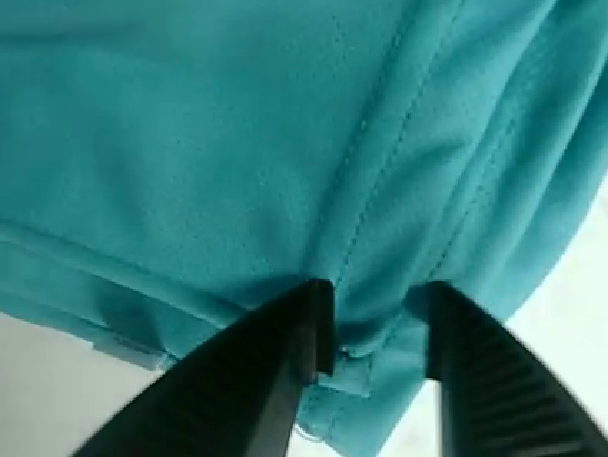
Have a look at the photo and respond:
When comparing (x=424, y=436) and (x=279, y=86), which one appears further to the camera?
(x=424, y=436)

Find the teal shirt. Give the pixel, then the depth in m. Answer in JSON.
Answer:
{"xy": [326, 82], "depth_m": 0.133}

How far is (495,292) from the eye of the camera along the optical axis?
0.14 metres

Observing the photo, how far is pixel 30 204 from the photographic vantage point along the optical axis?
14.4 cm

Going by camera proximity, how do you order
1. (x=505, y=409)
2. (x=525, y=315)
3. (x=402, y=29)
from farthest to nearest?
(x=525, y=315) > (x=402, y=29) > (x=505, y=409)

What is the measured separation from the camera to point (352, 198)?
0.14m

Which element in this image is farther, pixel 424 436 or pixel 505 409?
pixel 424 436

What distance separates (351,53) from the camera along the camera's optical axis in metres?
0.13

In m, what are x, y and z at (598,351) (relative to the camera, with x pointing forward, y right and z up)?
(0.154, 0.072, -0.030)

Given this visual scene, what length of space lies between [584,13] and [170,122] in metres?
0.09

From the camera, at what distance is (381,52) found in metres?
0.13

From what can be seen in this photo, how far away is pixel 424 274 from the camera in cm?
13.9

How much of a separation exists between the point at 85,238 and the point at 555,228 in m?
0.10

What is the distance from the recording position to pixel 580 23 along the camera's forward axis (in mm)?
125

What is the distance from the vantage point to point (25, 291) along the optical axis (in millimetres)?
153

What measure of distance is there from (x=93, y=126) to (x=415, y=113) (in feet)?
0.22

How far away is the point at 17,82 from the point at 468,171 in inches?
3.70

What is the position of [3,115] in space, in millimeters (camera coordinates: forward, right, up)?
(139, -61, 23)
